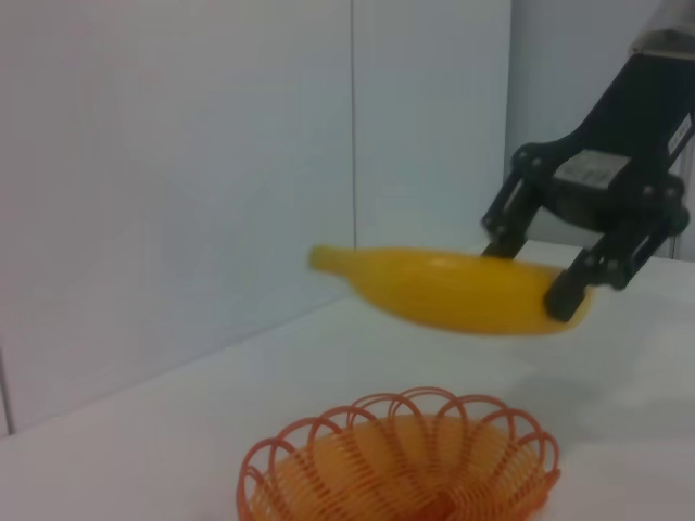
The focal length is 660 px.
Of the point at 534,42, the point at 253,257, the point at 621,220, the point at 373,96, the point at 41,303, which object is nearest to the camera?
the point at 621,220

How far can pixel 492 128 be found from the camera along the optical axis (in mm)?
942

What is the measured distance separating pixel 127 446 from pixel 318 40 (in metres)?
0.396

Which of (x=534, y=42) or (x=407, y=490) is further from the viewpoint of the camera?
(x=534, y=42)

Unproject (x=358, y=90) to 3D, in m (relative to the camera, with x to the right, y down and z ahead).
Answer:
(0.019, -0.179, 0.684)

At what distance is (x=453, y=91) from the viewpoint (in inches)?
32.93

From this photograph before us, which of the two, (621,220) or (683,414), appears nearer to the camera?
(621,220)

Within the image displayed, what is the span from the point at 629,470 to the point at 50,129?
42.6 cm

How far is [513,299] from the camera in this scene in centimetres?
33.3

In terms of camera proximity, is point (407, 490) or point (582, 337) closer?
point (407, 490)

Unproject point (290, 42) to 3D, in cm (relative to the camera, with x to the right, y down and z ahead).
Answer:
(-4.5, -19.8, 59.5)

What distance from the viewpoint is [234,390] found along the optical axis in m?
0.521

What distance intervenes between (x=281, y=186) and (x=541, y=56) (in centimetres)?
51.5

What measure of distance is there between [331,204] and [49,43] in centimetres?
32.2

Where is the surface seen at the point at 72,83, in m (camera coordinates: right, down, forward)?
(-0.178, -0.120, 0.443)

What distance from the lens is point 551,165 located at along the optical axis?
14.31 inches

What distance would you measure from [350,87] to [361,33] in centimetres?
5.5

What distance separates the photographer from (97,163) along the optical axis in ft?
1.536

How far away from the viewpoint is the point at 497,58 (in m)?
0.917

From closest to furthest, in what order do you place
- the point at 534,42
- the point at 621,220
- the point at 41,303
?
1. the point at 621,220
2. the point at 41,303
3. the point at 534,42

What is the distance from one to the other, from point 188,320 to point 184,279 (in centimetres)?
3.7

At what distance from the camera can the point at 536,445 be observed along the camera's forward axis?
414mm

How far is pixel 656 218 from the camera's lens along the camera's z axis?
0.332 meters
